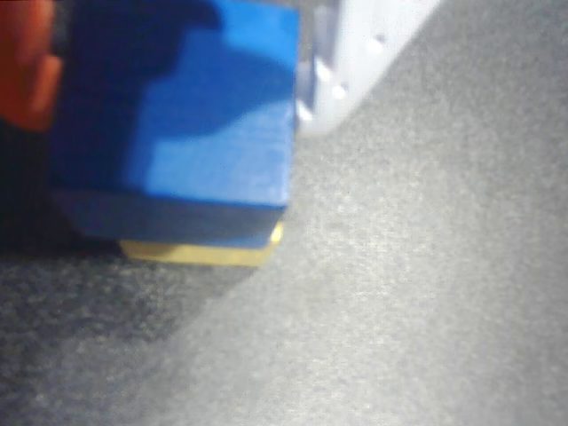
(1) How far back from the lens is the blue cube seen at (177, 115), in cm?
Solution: 7.5 cm, roughly.
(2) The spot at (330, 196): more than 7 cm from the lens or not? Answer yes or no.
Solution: Yes
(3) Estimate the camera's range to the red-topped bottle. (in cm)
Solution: I don't see a red-topped bottle.
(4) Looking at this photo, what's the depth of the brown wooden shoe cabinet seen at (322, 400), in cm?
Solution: I can't answer that: there isn't a brown wooden shoe cabinet in the photo.
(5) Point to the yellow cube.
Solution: (203, 252)
